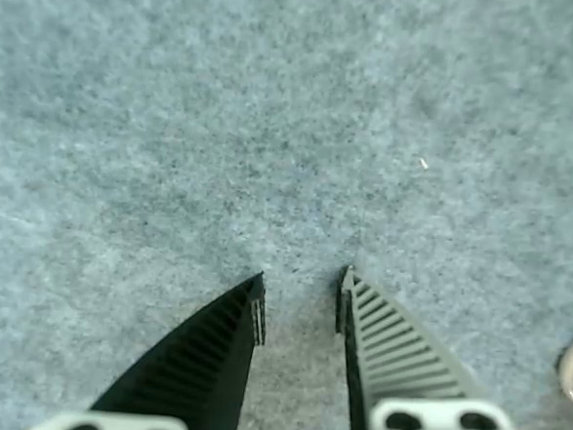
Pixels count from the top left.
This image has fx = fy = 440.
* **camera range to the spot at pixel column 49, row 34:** 9.3 cm
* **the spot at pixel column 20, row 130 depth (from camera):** 10.3 cm
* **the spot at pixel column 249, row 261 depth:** 11.8 cm
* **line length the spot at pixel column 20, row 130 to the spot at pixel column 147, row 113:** 3.1 cm
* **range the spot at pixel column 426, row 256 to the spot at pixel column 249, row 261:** 4.7 cm
